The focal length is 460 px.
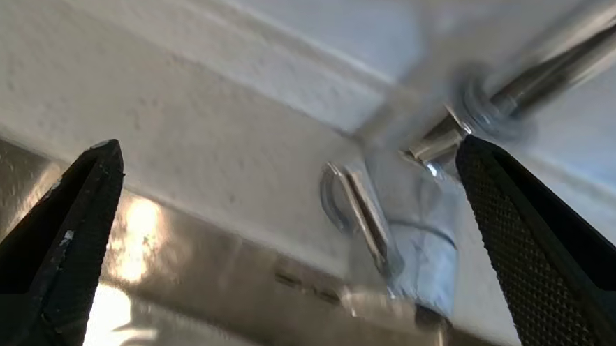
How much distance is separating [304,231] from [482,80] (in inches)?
4.16

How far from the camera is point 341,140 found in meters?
0.249

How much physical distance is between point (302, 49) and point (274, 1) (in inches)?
1.11

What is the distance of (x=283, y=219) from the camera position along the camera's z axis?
0.757ft

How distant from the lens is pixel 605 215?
1.016ft

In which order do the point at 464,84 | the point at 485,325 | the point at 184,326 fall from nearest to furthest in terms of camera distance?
the point at 464,84
the point at 485,325
the point at 184,326

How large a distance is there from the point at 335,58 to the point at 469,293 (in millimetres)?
154

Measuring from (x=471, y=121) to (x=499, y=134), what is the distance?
1.4cm

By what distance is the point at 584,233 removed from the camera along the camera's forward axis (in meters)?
0.093

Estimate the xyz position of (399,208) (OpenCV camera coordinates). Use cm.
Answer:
(3.9, 1.6, 20.4)

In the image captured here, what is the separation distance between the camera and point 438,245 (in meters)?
0.196

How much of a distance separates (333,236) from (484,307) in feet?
0.337

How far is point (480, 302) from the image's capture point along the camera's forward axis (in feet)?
0.891

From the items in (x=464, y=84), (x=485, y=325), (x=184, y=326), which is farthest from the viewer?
(x=184, y=326)

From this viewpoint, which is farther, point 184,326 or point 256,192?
point 184,326

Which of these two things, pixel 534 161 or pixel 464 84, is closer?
pixel 464 84

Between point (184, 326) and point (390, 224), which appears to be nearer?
point (390, 224)

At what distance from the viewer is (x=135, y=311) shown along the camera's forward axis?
413 mm

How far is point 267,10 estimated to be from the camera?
8.42 inches

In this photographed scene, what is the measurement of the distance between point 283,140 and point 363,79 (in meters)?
0.052

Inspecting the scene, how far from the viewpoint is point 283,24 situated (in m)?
0.218

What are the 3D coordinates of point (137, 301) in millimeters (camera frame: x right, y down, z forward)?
(-162, 123, 417)

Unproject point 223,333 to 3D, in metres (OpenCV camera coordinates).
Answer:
(-0.083, 0.157, 0.437)
